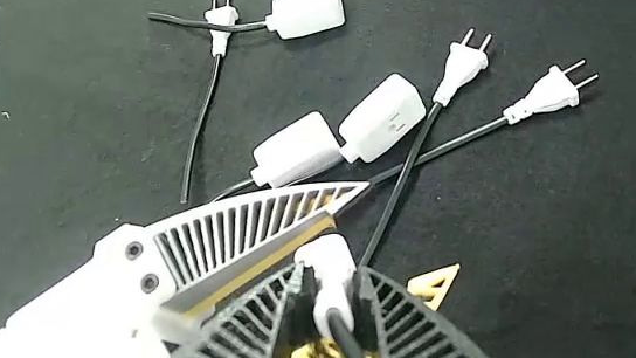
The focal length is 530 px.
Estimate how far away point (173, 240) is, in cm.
16.9
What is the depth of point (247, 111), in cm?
35.2
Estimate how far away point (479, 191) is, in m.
0.283
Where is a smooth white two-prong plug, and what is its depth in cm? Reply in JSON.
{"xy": [465, 61], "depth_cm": 29.9}
